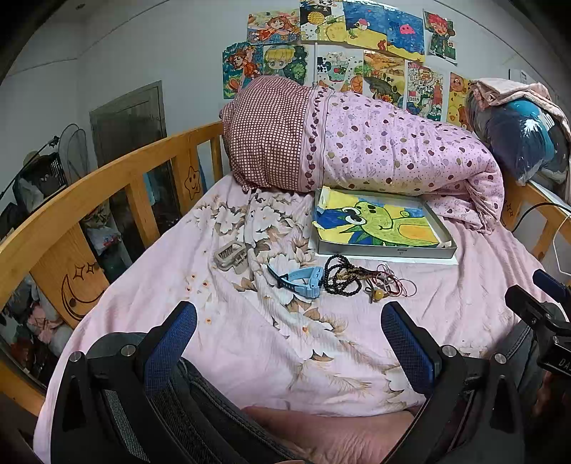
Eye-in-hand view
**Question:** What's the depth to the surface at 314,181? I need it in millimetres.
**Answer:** approximately 602 mm

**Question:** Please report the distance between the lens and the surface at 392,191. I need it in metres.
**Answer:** approximately 0.582 m

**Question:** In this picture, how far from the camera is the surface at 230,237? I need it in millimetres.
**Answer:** approximately 472 mm

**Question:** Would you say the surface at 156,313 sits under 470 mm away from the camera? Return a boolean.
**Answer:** true

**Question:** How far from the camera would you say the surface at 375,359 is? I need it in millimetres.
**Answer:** approximately 253 mm

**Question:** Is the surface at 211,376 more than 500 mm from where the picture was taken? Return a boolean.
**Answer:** false

